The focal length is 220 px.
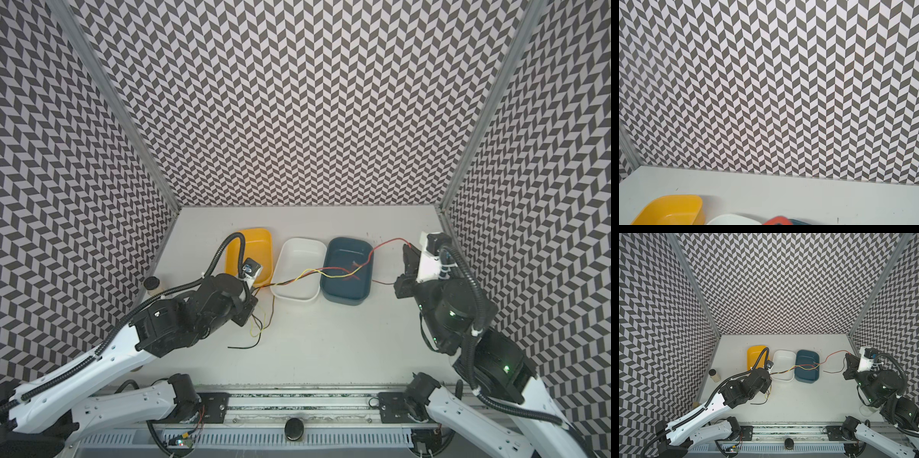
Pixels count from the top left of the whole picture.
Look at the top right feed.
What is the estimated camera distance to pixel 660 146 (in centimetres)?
88.3

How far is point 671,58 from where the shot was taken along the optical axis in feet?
2.324

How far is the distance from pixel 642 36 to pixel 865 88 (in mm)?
649

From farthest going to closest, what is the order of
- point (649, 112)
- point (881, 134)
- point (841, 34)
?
point (649, 112), point (881, 134), point (841, 34)

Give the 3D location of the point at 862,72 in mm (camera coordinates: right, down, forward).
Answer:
(240, -94, 535)

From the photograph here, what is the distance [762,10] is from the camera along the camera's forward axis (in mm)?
557

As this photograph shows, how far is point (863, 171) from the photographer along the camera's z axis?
0.648m

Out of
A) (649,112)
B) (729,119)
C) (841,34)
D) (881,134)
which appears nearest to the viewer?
(841,34)

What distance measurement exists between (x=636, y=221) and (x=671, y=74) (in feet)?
1.346

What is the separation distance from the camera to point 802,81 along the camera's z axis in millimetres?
595

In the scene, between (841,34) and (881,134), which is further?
(881,134)

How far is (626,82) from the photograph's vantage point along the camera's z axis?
0.806 meters

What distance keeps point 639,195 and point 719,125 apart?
15.57 inches

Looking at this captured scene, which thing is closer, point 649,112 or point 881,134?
point 881,134

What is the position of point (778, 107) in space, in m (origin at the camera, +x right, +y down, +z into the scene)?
(0.035, -0.010, 0.652)

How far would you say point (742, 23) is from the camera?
0.588 metres

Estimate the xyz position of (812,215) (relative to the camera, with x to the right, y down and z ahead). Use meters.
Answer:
(0.131, 0.284, 0.596)

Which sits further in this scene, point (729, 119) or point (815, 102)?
point (729, 119)

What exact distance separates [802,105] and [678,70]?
1.288 feet

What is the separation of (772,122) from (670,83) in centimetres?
34.6

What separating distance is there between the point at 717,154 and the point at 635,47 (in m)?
0.392

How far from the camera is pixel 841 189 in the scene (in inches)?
26.02

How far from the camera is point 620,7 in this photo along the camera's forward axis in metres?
0.697
